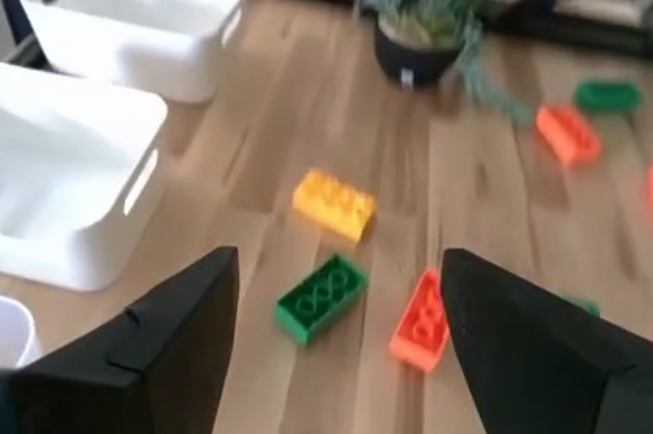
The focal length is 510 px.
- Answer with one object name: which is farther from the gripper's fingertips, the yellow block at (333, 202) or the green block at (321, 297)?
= yellow block
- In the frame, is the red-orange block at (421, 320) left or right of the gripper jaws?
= right
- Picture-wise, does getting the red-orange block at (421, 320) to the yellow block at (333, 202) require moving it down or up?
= up
